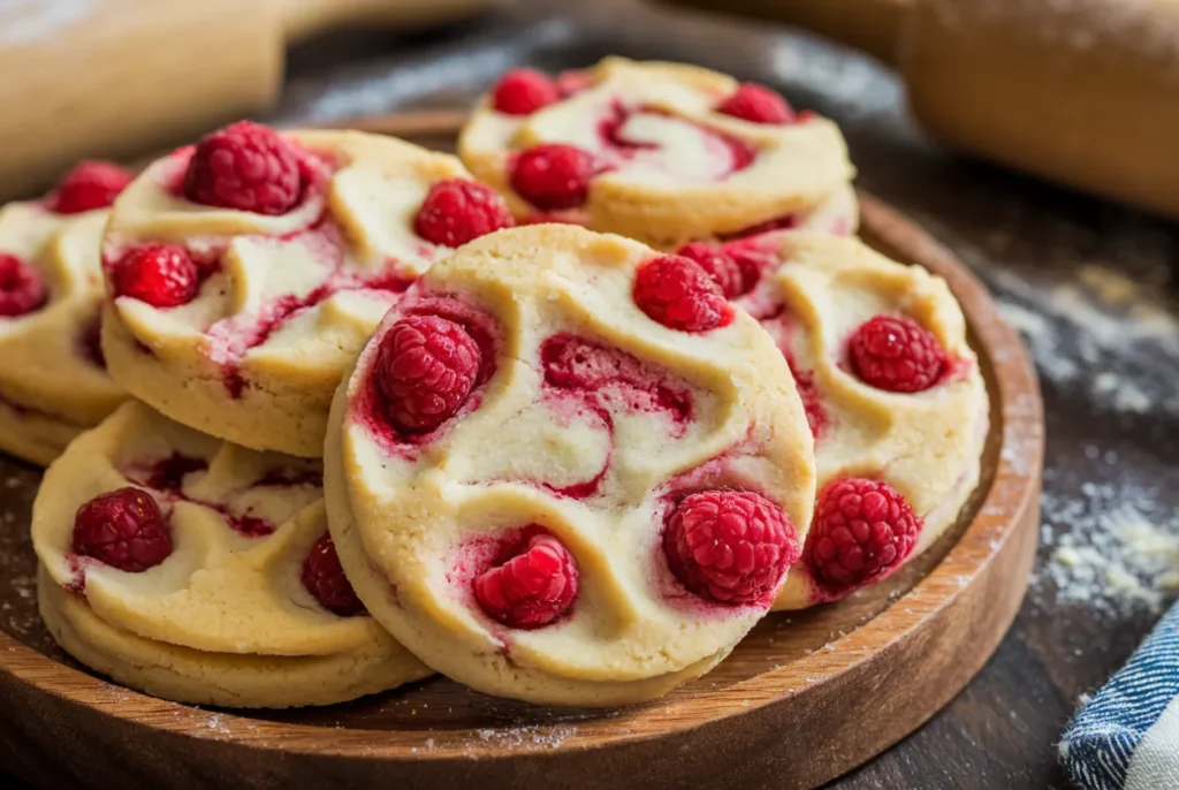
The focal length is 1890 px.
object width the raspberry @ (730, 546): 2.0 centimeters
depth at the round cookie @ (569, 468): 28.4 centimeters
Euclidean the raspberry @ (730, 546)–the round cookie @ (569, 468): 2.9 centimeters
